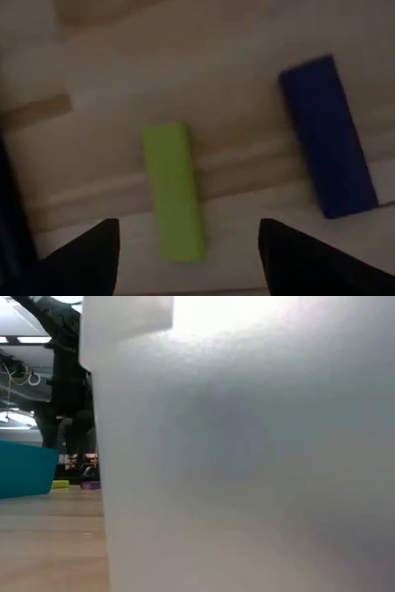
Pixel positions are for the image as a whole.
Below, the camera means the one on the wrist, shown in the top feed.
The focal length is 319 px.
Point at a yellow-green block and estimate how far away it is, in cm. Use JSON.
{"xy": [175, 204], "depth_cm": 17.5}
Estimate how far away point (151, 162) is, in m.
0.175
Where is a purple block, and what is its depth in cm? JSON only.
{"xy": [328, 135], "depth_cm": 14.8}
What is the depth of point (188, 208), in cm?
17.3
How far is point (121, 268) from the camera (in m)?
0.197
